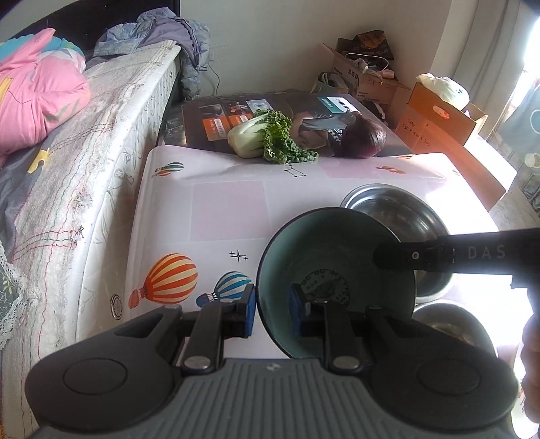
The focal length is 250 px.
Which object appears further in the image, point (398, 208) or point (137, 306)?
point (398, 208)

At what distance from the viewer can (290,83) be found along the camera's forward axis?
154.4 centimetres

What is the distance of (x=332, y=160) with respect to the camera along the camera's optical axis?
467 millimetres

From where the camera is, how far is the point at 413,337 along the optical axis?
71 mm

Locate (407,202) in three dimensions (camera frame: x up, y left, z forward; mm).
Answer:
(39, -189, 314)

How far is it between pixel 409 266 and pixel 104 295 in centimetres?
40.0

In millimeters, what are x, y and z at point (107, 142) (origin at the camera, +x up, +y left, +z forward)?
(152, 284, 350)

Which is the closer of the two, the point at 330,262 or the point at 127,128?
the point at 330,262

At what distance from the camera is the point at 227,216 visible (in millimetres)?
322

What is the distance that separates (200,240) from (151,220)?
0.085 meters

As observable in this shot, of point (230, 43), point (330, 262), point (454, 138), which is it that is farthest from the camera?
point (230, 43)

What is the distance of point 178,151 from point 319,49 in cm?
149.9

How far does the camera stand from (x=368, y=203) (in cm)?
31.5

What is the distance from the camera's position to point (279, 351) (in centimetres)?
22.9

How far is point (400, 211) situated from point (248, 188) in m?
0.217

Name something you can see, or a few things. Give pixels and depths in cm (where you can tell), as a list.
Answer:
- printed carton (216, 115): 56.9 cm
- purple cabbage (366, 140): 46.0 cm
- leafy green vegetable (266, 138): 41.7 cm
- bed (84, 176): 29.4 cm
- pink quilt (37, 101)
- teal bowl (334, 270): 18.2 cm

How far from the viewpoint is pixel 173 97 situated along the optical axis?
133.4cm

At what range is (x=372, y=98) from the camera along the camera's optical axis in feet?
4.376
